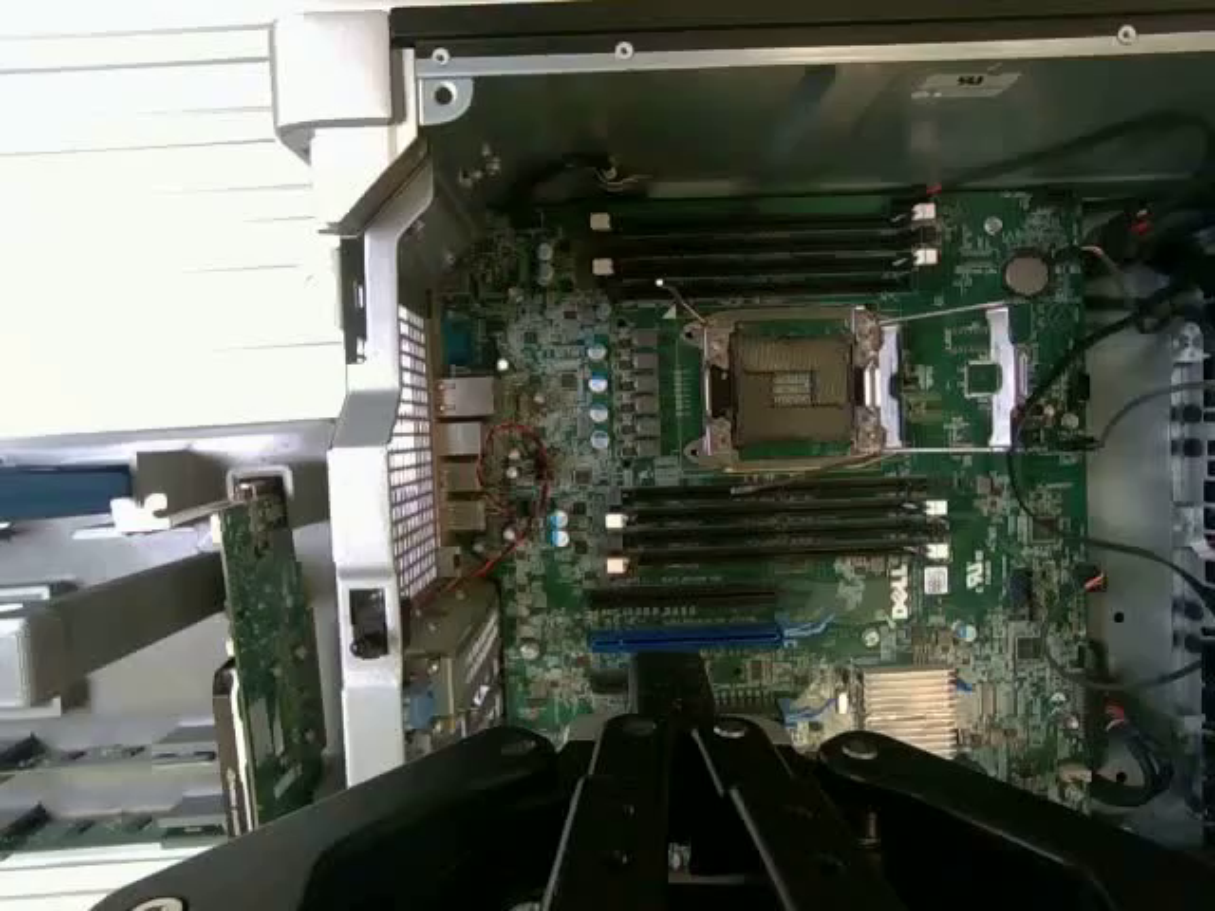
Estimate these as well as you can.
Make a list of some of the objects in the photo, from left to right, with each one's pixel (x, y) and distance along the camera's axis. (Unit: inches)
- green motherboard: [766, 439]; 14.0 in
- metal CPU socket: [794, 388]; 13.9 in
- silver heatsink: [914, 705]; 14.0 in
- black cable: [1075, 353]; 13.5 in
- black cable: [1157, 769]; 14.1 in

